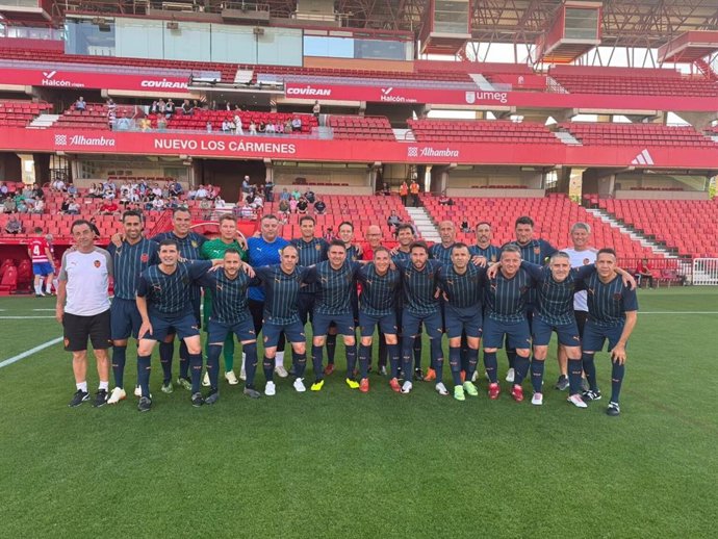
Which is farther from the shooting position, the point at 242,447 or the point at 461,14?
the point at 461,14

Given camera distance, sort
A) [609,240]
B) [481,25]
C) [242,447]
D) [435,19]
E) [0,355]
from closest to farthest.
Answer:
1. [242,447]
2. [0,355]
3. [609,240]
4. [435,19]
5. [481,25]

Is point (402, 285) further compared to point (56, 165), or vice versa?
point (56, 165)

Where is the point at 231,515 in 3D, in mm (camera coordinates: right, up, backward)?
(-822, -1588, -2877)

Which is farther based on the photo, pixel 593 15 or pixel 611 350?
pixel 593 15

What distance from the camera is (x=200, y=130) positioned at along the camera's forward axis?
20.8m

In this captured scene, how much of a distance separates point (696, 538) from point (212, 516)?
2.99 meters

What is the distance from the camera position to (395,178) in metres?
27.2

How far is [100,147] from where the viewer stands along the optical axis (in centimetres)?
1991

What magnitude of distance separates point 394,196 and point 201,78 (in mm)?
11960

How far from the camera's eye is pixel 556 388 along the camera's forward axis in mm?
5473

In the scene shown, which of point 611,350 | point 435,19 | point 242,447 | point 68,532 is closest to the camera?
point 68,532

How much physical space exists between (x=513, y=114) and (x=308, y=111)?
1277 centimetres

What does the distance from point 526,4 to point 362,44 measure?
12193 millimetres

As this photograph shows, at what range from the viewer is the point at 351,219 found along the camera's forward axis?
18922 millimetres

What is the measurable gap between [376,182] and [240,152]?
858 cm

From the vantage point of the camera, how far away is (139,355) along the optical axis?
466 centimetres

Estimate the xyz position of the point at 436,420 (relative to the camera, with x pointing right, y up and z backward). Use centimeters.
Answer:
(77, -150, -442)

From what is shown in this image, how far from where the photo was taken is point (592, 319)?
491 centimetres

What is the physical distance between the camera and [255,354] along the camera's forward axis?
202 inches

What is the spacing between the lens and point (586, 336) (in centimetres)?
495

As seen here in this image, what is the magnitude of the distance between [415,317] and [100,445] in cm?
341

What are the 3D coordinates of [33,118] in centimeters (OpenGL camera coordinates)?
(-1516, 706, -2080)
